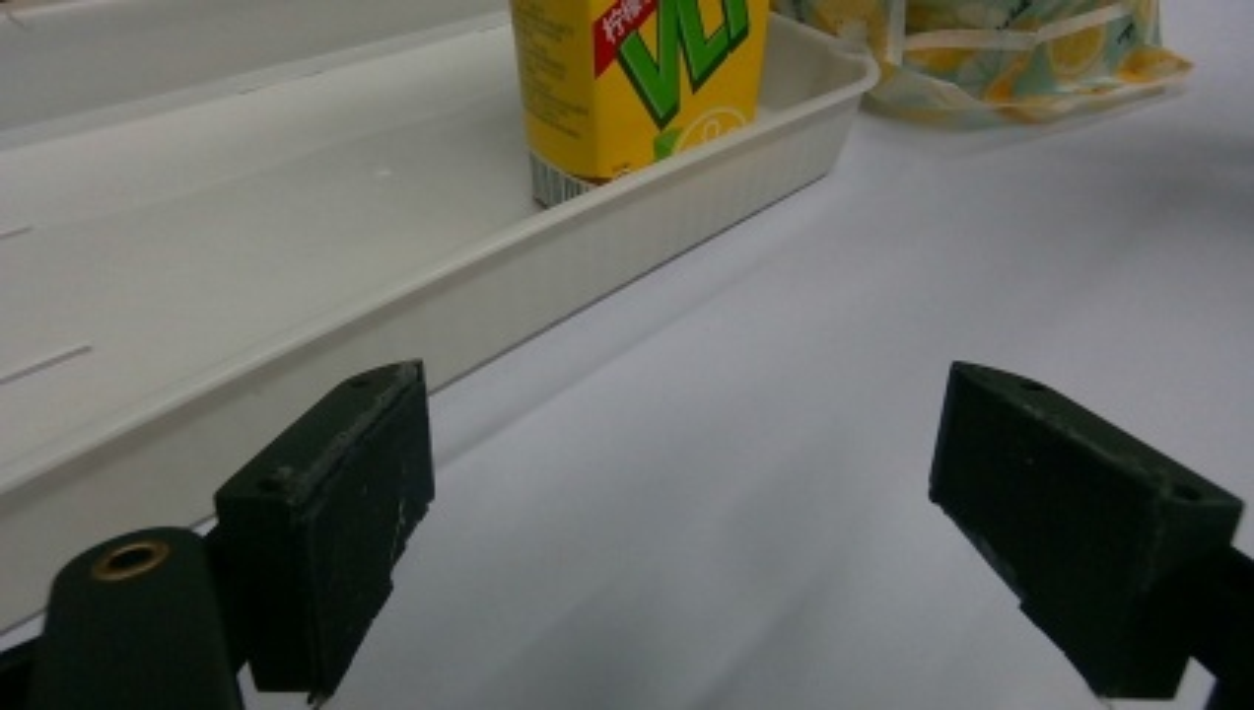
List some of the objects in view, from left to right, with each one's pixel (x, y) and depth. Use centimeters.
- white plastic tray: [181, 285]; 19.1 cm
- yellow drink carton: [613, 90]; 17.6 cm
- lemon print plastic bag: [974, 63]; 29.1 cm

